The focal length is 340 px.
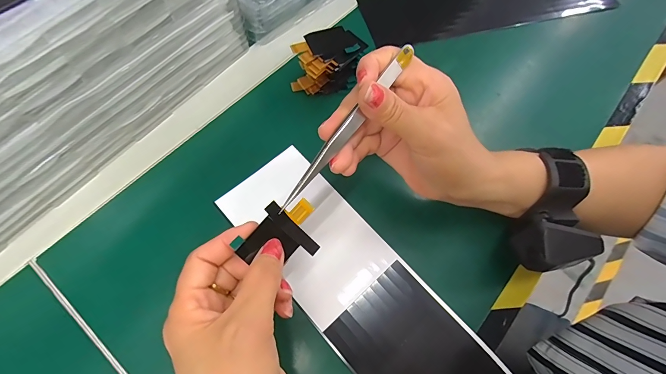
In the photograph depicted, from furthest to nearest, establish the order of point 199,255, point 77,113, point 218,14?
point 218,14
point 77,113
point 199,255

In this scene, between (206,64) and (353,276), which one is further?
(206,64)

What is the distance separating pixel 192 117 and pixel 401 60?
0.670ft

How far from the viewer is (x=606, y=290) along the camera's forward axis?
98.0 centimetres

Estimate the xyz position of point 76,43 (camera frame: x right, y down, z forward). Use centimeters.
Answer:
(-16.6, -9.3, 22.3)

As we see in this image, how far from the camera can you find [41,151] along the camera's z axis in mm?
242

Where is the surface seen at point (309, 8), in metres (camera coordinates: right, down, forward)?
(-0.027, -0.211, 0.406)

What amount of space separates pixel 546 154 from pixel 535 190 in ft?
0.093

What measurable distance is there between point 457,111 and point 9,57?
27.0 cm

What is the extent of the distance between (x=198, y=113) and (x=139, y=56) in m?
0.071

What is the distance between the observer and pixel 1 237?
9.92 inches

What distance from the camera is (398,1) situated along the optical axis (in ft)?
1.449

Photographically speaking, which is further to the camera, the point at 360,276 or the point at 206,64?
the point at 206,64

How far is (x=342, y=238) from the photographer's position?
285 millimetres

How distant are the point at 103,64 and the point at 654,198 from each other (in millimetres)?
412

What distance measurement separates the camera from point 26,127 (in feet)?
0.743

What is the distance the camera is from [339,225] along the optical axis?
288 mm

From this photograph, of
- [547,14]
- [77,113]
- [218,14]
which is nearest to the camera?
[77,113]

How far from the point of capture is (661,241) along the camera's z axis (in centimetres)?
25.7

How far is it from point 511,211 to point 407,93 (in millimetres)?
126

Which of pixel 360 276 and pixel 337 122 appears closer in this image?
pixel 337 122

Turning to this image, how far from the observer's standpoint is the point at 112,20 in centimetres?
23.6

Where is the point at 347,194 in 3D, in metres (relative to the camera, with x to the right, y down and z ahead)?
(0.014, 0.007, 0.321)
